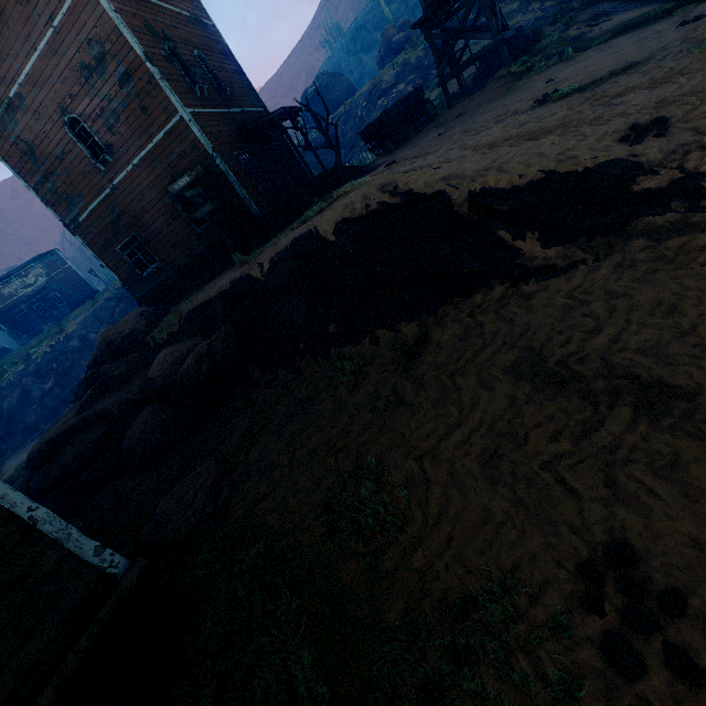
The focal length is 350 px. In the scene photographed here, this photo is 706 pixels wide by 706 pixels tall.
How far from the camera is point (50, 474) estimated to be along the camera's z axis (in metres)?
10.2

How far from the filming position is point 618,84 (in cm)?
794

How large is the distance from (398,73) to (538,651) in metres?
35.5

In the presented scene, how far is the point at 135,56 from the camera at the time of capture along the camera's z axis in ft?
37.8

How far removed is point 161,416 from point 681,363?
10.3 meters

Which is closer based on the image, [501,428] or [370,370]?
[501,428]

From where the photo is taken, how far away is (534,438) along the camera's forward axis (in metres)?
3.51

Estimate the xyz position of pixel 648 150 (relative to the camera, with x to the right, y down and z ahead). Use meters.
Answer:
(4.32, -2.97, 5.17)

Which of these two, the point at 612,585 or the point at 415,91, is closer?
the point at 612,585

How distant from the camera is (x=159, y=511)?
20.1 ft

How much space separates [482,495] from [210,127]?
50.6 ft

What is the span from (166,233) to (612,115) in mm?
15228

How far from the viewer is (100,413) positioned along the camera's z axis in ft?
35.7

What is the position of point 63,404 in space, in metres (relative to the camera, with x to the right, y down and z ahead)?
(-24.88, 4.41, 30.33)

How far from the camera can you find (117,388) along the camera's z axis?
11.7 m

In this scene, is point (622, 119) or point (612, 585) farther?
point (622, 119)

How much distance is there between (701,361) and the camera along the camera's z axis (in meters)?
3.18

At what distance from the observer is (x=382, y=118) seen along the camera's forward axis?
624 inches

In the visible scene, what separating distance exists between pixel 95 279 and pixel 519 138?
269 feet

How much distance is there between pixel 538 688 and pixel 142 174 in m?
17.3

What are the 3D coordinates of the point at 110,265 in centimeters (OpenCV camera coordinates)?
(-1115, -404, 1625)

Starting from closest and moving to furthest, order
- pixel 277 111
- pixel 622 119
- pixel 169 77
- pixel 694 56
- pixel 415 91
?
pixel 622 119 < pixel 694 56 < pixel 169 77 < pixel 277 111 < pixel 415 91

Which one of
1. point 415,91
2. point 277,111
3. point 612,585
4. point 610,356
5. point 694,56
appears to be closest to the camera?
point 612,585
